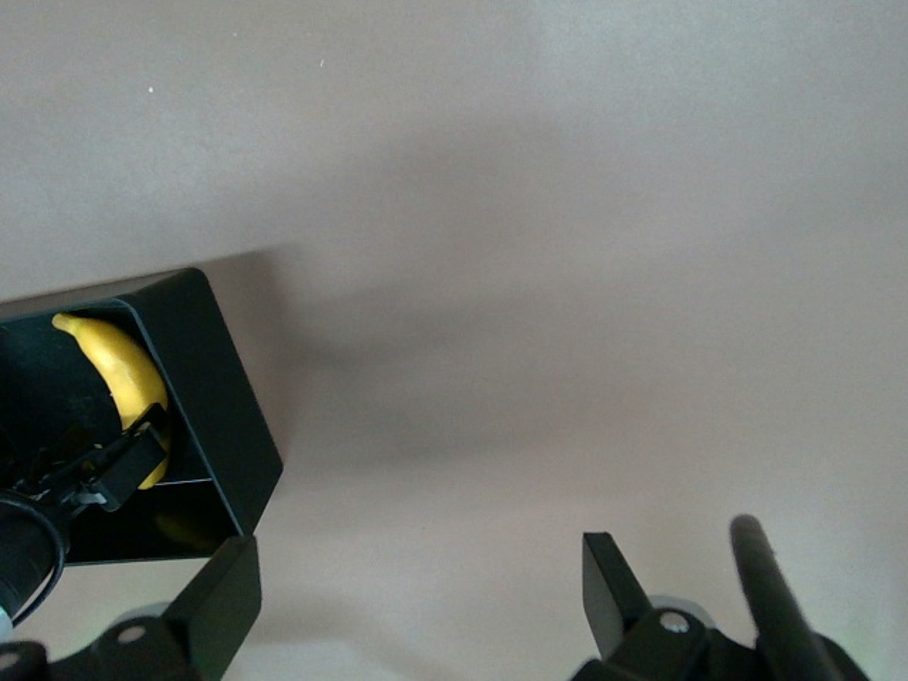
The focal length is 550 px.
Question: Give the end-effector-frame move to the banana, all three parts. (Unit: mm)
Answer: Roughly 269 millimetres to the left, 10 millimetres up and 299 millimetres forward.

